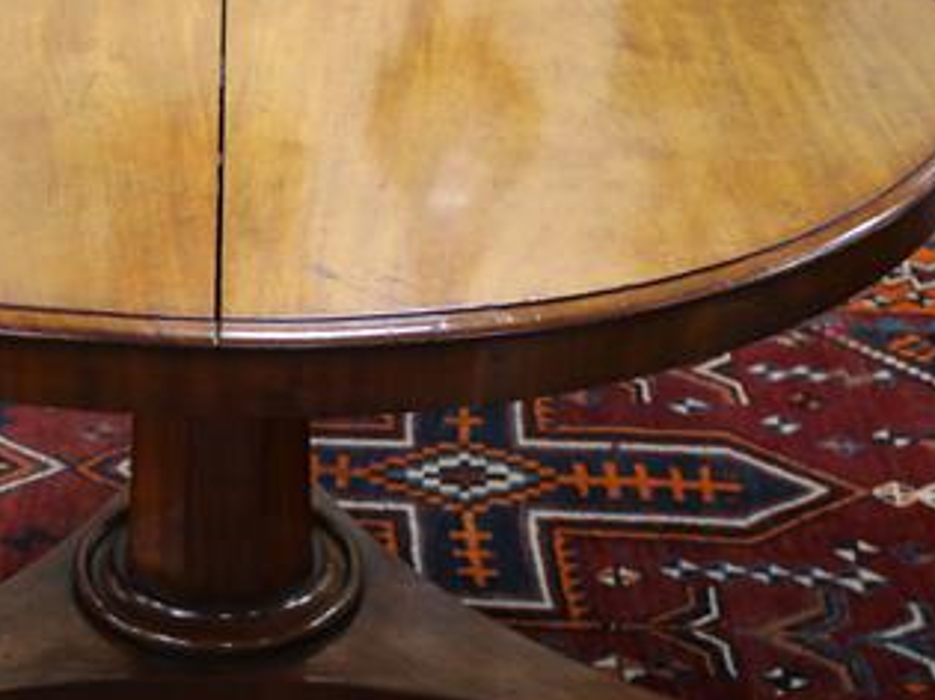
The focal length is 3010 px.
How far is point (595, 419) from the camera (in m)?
3.275
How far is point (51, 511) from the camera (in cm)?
307.6
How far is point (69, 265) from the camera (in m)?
2.066
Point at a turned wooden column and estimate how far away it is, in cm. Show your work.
Location: (218, 541)
Opposite edges: (75, 559), (345, 529)
Span in pixels = √((345 - 75)² + (559 - 529)²) = 272 px
Actual span ≈ 23.6 cm
Depth = focal length · actual span / span in pixels = 3010 · 23.6 / 272 = 261.2 cm
